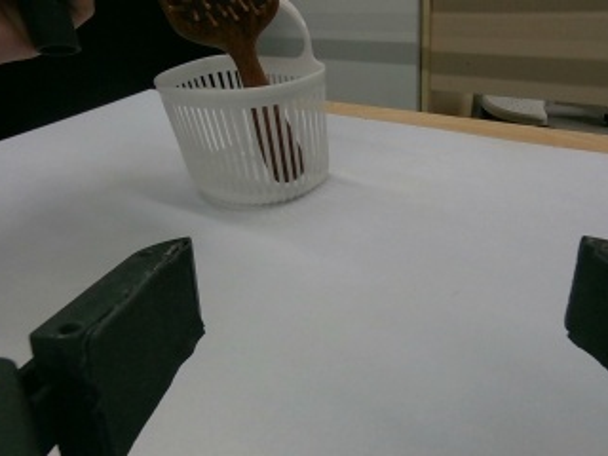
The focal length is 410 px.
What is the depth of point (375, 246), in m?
0.276
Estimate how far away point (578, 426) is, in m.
0.165
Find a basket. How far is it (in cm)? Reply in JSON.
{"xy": [251, 133], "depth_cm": 29.6}
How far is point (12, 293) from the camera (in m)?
0.264
